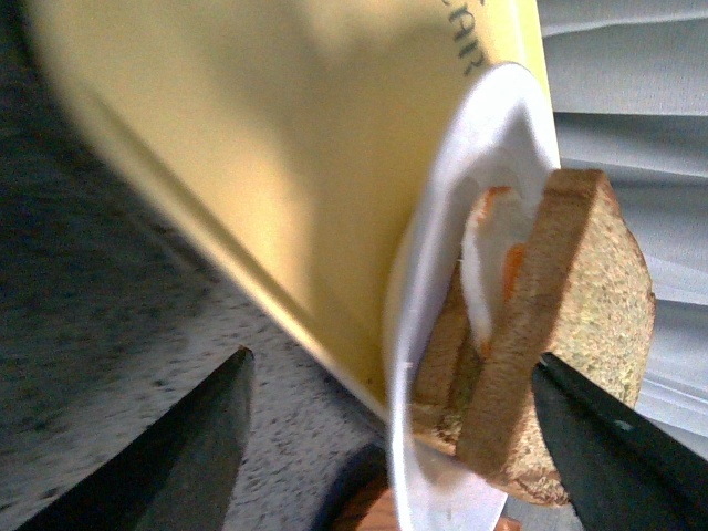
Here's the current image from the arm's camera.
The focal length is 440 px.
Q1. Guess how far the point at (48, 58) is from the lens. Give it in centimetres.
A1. I'd say 7.9 centimeters.

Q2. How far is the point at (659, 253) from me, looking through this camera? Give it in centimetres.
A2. I'd say 37.2 centimeters.

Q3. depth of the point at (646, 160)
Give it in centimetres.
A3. It's 30.9 centimeters away.

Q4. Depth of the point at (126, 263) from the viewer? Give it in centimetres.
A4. Approximately 9.7 centimeters.

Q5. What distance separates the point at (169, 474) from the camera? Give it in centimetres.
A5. I'd estimate 6.4 centimeters.

